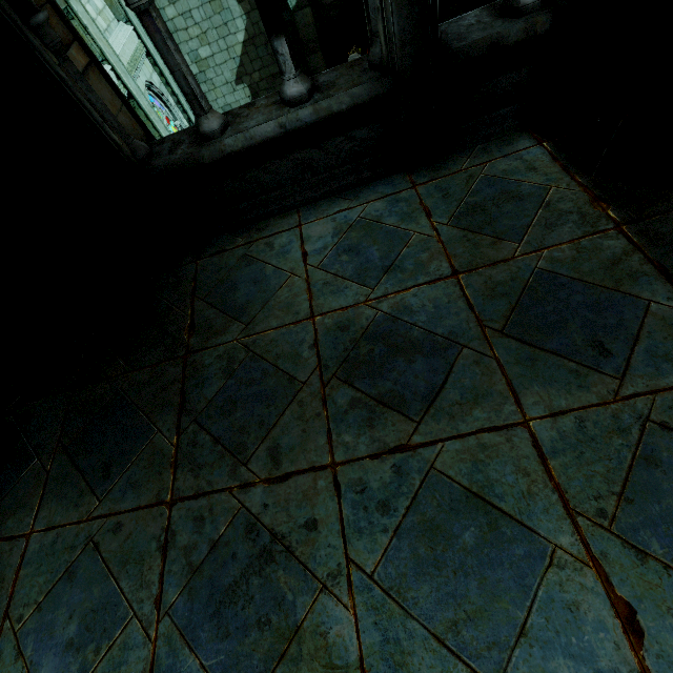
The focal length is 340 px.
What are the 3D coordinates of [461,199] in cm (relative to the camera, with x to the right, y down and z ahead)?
(129, -142, 348)

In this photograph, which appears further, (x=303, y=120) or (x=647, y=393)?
(x=303, y=120)

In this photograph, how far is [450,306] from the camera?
2879 mm

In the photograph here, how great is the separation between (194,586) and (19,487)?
2181mm

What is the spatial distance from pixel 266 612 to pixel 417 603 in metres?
0.95

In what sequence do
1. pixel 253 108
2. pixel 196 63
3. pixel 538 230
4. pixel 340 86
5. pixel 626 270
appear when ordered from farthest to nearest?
1. pixel 196 63
2. pixel 253 108
3. pixel 340 86
4. pixel 538 230
5. pixel 626 270

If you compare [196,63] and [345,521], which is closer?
[345,521]

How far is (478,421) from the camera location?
2357mm

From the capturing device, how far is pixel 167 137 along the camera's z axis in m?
3.91

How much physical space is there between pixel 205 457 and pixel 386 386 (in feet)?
5.27

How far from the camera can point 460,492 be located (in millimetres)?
2172

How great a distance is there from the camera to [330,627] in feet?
6.58

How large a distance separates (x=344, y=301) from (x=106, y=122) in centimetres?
295

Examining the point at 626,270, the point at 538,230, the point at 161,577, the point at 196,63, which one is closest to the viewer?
the point at 161,577

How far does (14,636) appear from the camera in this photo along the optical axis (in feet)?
8.13

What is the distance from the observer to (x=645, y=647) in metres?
1.64

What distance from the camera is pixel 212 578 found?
2312 mm

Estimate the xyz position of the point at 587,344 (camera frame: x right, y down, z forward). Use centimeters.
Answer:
(180, 6, 242)

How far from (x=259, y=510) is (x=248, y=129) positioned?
354cm

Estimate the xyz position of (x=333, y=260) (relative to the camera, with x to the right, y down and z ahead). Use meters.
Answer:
(-0.03, -0.80, 3.54)

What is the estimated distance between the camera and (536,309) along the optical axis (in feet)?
8.71

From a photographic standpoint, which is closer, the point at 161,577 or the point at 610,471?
the point at 610,471

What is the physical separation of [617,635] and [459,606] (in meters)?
0.75
